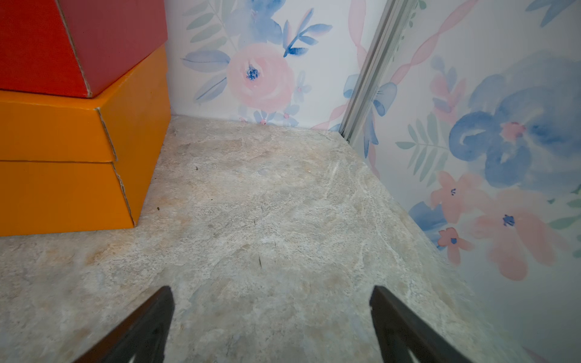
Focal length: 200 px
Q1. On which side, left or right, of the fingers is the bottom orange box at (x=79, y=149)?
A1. left

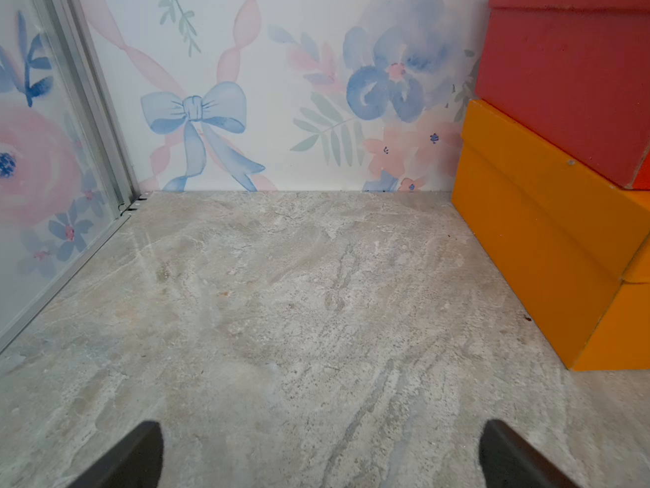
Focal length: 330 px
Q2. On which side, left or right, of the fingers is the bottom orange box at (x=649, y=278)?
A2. right

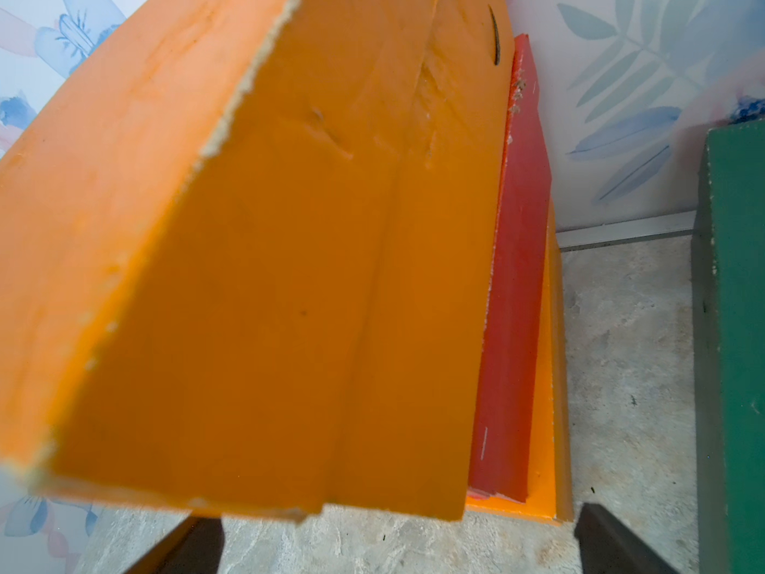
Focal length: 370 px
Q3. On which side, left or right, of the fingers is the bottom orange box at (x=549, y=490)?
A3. right

